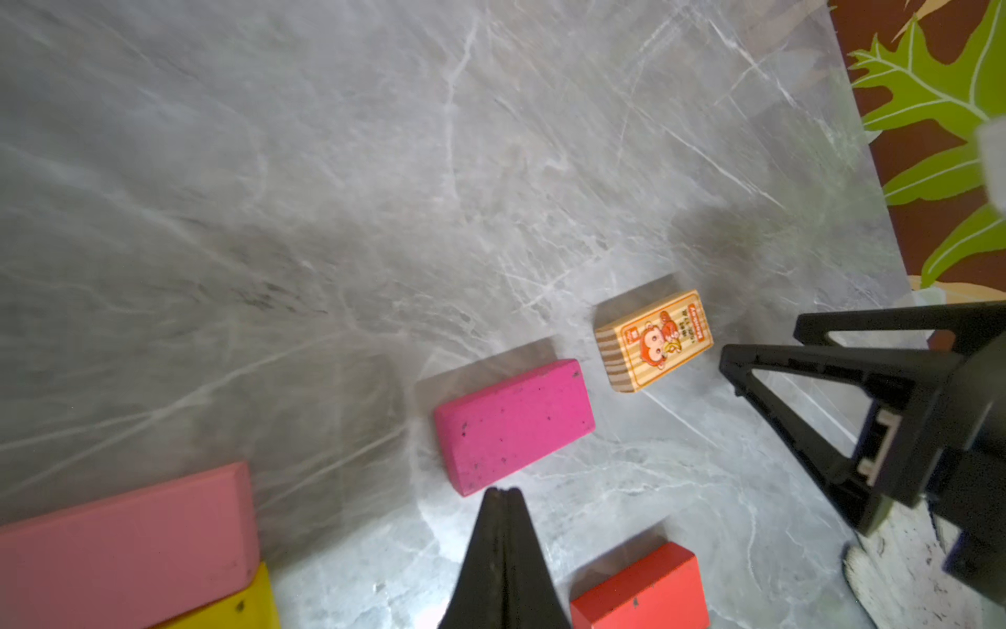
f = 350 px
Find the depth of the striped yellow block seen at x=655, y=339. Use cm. approx. 16.5 cm
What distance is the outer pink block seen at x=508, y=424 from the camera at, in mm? approx. 129 mm
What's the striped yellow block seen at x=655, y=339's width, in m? approx. 0.031 m
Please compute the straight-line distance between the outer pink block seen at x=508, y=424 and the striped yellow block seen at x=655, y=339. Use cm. approx. 8.2 cm
